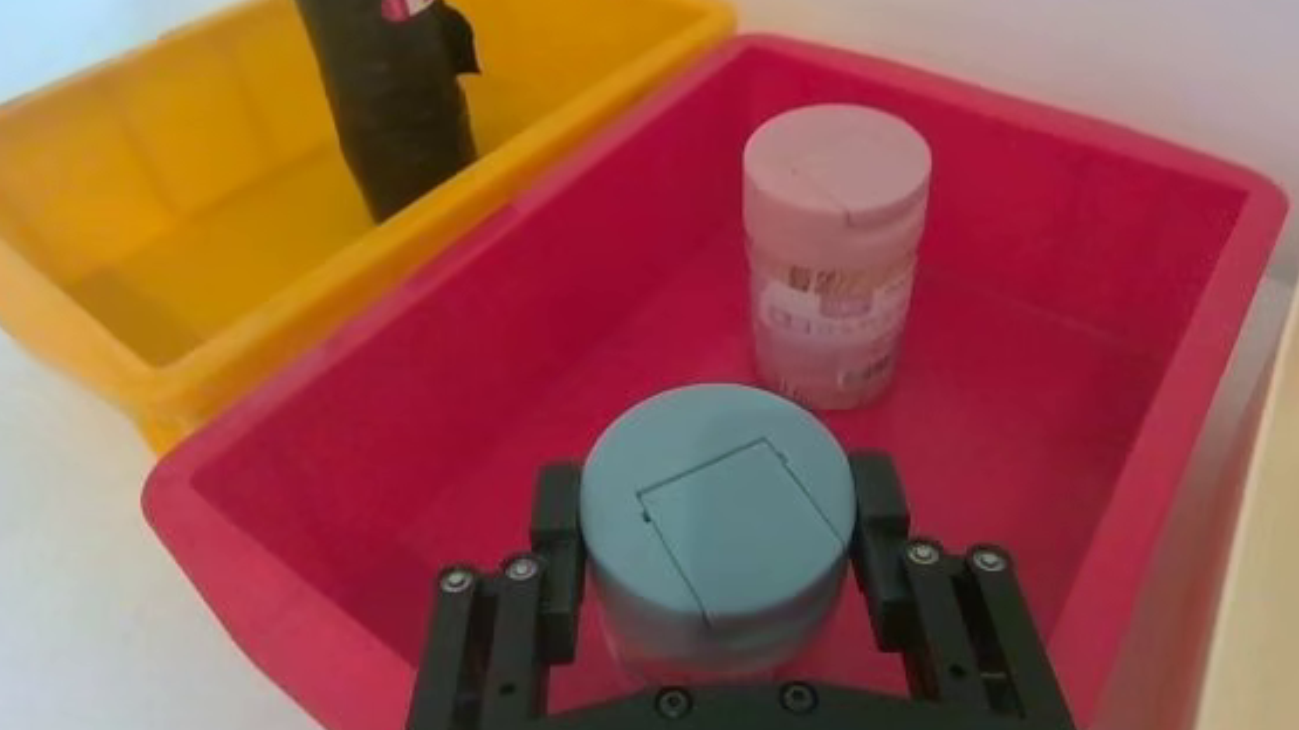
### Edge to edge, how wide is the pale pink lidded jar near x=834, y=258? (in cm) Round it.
5 centimetres

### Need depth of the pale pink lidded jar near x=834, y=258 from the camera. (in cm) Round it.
23 centimetres

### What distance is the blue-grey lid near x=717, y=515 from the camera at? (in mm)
161 millimetres

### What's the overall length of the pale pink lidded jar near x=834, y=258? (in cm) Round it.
9 centimetres

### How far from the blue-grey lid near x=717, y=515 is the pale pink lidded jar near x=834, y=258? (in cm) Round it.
9 centimetres

